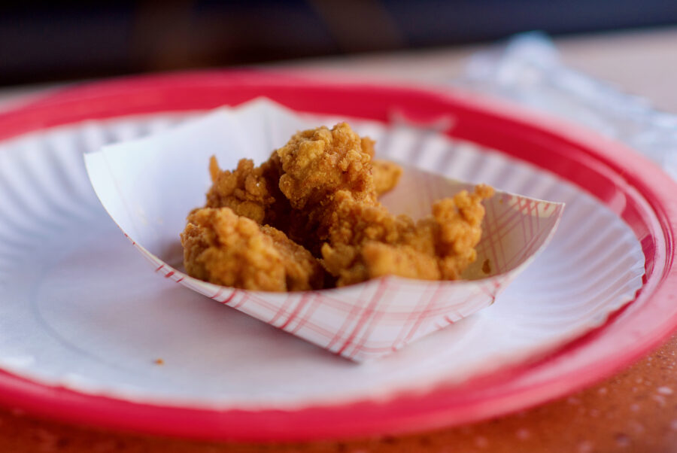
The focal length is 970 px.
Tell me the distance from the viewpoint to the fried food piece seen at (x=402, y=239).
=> 0.278 m
